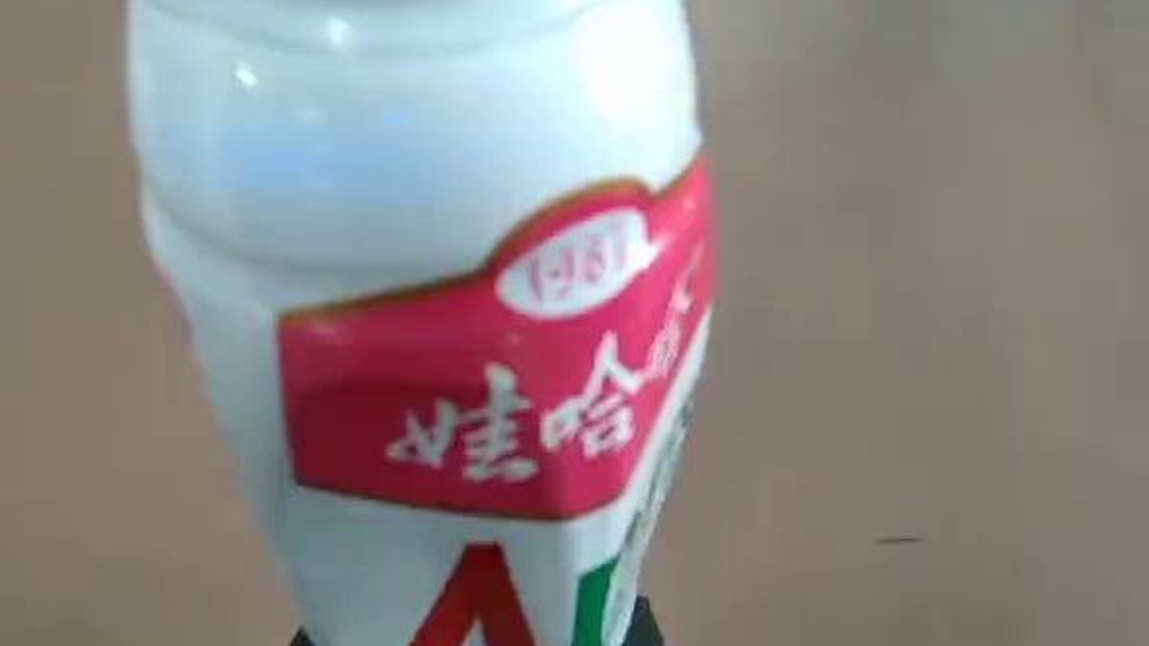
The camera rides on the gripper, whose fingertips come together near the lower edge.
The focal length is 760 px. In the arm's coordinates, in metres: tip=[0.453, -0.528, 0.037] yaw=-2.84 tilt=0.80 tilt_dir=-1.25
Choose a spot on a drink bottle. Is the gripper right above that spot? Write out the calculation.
Drink bottle: at (467, 356)
Where the gripper would land: (488, 630)
Gap right in the picture: about 0.007 m (measured in the arm's xy plane; from this camera angle, the point appears left of the landing spot)
Gap up in the picture: about -0.019 m (measured in the arm's xy plane; from this camera angle, the point appears above the landing spot)
Picture right, in the arm's axes = (cos(yaw), sin(yaw)) = (cos(-2.84), sin(-2.84)) = (-0.955, -0.297)
Picture up, in the arm's axes = (-sin(yaw), cos(yaw)) = (0.297, -0.955)
Move = gap right * picture right + gap up * picture up = 0.007 * (-0.955, -0.297) + (-0.019) * (0.297, -0.955) = (-0.012, 0.016) m
Goal = tip + move = (0.453, -0.528) + (-0.012, 0.016) = (0.441, -0.512) m
Length of the move = sqrt((-0.012)^2 + 0.016^2) = 0.02000 m
Lined up (within 0.02 m)? 0.02000 >= 0.02, so no
